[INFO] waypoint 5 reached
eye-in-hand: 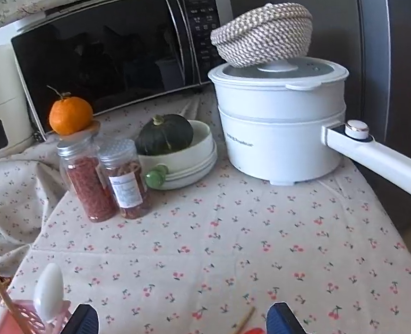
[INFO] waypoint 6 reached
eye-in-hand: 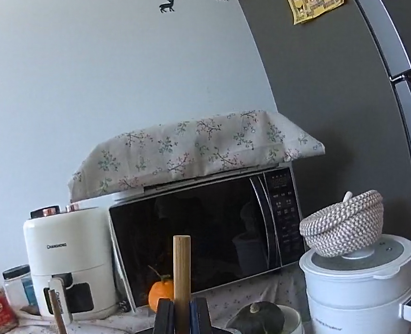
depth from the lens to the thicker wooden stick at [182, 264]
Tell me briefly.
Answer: 11.5 cm.
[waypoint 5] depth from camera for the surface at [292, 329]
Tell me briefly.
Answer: 8.4 cm.
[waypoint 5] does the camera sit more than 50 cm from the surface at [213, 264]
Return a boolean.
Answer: False
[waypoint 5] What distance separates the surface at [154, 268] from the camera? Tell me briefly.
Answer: Depth: 35.7 cm.
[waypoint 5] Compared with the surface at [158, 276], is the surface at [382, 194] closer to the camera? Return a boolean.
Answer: False
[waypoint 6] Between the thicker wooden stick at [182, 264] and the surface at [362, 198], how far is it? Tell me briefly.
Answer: It's about 43.7 cm.
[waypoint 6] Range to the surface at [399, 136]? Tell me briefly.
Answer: The depth is 53.7 cm.
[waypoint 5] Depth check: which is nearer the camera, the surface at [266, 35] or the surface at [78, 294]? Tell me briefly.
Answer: The surface at [78, 294], it seems.
